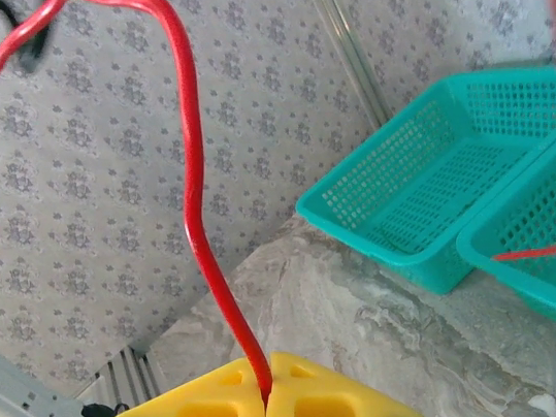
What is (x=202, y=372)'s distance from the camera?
0.591 metres

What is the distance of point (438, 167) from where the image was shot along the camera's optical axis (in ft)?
2.197

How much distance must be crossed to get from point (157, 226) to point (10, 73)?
33.0 cm

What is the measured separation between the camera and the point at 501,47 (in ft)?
2.035

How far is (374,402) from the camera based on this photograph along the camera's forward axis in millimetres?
69

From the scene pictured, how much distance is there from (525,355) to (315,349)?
0.234 m

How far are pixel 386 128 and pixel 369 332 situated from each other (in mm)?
320

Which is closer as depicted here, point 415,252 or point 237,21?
point 415,252

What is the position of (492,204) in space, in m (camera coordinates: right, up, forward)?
(0.211, 0.003, 0.405)

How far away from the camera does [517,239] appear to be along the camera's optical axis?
410 mm

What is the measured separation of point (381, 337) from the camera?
1.575 feet

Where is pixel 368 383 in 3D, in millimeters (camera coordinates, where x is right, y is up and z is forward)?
(100, -194, 441)

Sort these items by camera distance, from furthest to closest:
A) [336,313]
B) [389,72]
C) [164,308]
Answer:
[389,72] > [164,308] > [336,313]

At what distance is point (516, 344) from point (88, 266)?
643 mm

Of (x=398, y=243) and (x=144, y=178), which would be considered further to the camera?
(x=144, y=178)

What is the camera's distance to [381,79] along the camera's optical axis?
87.0 centimetres

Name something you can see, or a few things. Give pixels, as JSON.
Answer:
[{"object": "red cable", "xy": [192, 183]}]

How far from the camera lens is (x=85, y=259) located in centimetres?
68.8
